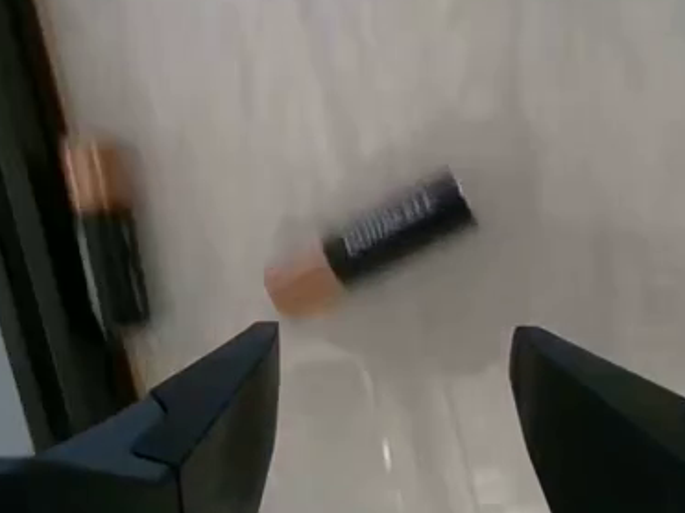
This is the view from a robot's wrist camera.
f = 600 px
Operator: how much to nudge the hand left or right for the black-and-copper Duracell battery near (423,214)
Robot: right by 0.4 inches
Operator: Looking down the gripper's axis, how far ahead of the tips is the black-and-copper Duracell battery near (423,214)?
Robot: 1.1 inches
